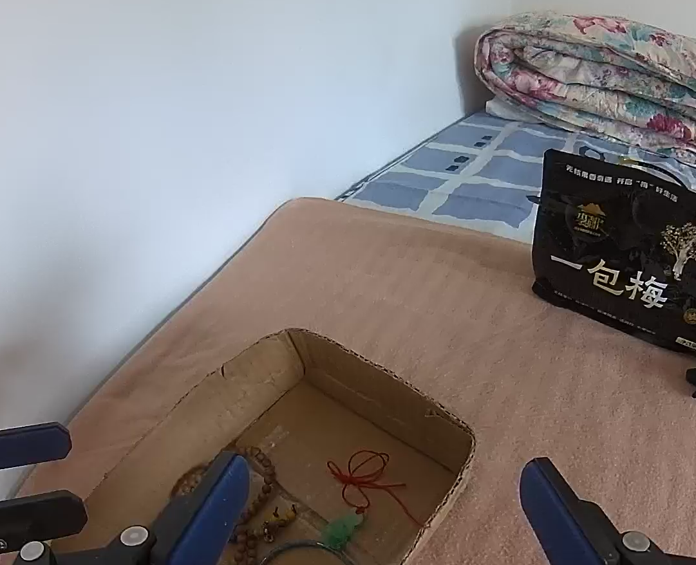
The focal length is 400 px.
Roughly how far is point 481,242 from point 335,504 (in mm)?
320

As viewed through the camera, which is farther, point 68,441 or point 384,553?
point 384,553

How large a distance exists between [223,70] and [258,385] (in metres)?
0.37

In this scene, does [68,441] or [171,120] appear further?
[171,120]

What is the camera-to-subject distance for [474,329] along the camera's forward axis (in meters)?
0.34

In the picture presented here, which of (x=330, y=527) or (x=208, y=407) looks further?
(x=208, y=407)

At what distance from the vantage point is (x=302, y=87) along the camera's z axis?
0.52 m

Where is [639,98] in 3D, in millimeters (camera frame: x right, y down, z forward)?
(651, -467, 666)

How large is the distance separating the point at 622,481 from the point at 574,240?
19.9 cm

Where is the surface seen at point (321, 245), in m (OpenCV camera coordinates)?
(-0.032, -0.045, 0.478)

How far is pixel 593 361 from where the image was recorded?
284 millimetres

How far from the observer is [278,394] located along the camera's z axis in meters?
0.30

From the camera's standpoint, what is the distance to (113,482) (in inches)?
8.18

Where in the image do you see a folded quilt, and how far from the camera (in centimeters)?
[616,75], 66.5 centimeters

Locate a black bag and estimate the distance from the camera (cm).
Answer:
[655, 268], 25.6 cm

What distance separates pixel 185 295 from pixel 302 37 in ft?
1.27

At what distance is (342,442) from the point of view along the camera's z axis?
0.26 metres

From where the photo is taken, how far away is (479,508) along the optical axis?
0.694 feet

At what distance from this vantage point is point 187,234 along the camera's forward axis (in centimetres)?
44.3
